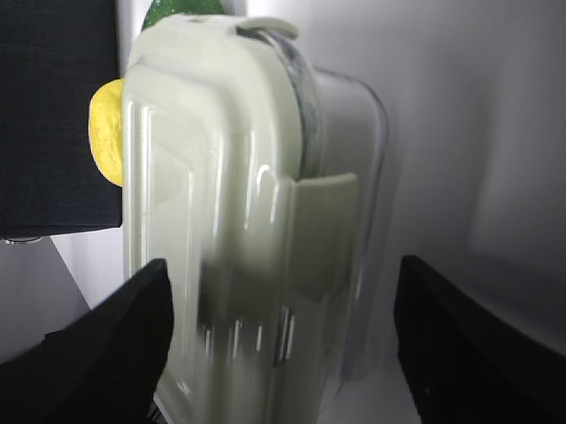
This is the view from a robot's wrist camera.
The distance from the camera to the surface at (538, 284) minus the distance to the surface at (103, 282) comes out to -37.3 centimeters.
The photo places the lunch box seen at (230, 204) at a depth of 10.9 centimeters.
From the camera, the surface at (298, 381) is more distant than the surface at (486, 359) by 4.9 centimeters.
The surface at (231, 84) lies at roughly 10.9 centimeters from the camera.
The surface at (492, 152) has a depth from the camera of 12.1 centimeters.
